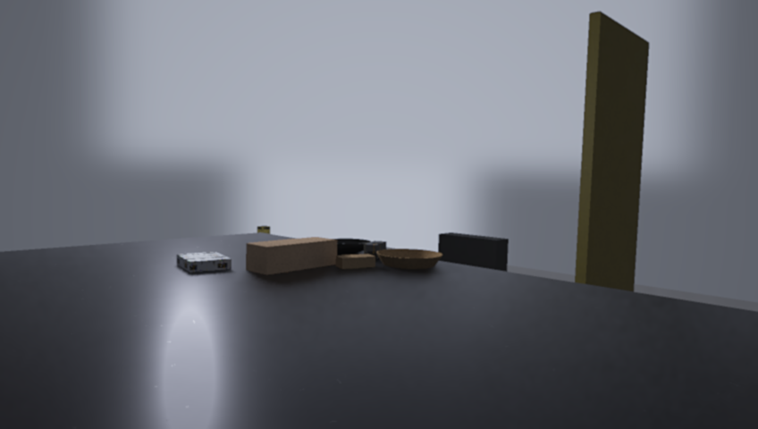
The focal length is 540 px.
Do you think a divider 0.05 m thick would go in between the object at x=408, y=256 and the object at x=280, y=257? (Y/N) Y
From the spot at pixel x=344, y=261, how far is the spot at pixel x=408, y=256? about 0.18 m
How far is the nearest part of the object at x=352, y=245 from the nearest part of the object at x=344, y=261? about 0.11 m
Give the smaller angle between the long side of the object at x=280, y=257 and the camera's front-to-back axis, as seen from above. about 41°
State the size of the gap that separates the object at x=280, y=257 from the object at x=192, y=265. about 0.03 m
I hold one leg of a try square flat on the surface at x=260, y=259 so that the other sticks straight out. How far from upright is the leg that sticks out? about 90°
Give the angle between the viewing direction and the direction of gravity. about 86°
